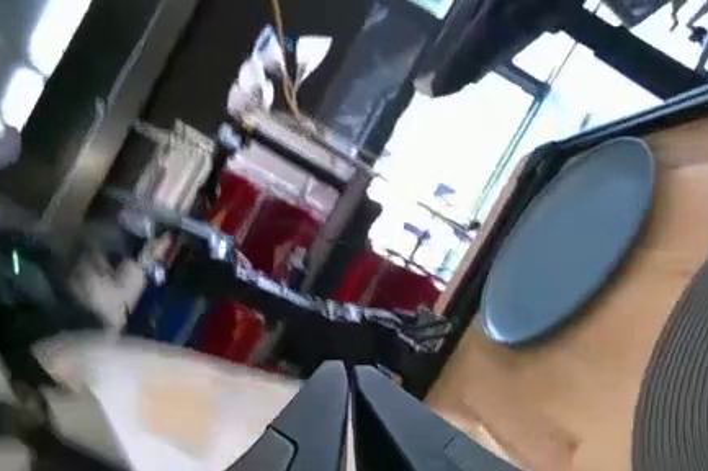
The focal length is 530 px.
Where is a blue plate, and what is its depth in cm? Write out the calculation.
Pixel: (568, 237)
Opposite edges: (490, 338), (646, 147)
Span in the image = sqrt((646 - 490)^2 + (338 - 147)^2) = 247 px
Actual span: about 25.5 cm
Depth = focal length * actual span / span in the image = 530 * 25.5 / 247 = 54.7 cm
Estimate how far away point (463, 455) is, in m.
0.068
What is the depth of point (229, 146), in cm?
135.8
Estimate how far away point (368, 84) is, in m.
2.972
